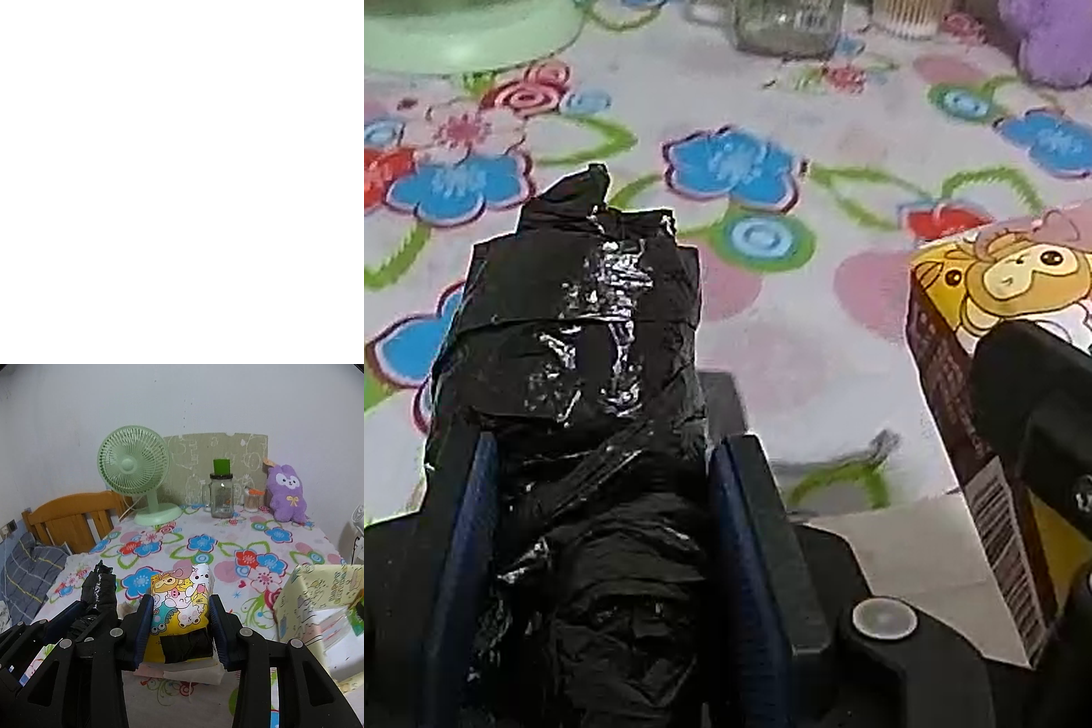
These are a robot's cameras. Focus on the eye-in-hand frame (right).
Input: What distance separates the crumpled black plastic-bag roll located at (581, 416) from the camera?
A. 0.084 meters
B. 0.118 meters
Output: B.
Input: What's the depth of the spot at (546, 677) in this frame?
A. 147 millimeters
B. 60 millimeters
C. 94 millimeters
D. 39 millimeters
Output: C.
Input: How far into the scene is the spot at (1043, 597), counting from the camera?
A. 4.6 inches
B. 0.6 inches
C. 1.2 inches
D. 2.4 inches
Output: A.
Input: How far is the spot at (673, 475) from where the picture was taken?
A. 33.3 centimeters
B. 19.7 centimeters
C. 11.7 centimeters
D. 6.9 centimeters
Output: C.
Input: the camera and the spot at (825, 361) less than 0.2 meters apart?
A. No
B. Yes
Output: A.
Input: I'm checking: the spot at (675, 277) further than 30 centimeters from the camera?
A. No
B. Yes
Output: A.
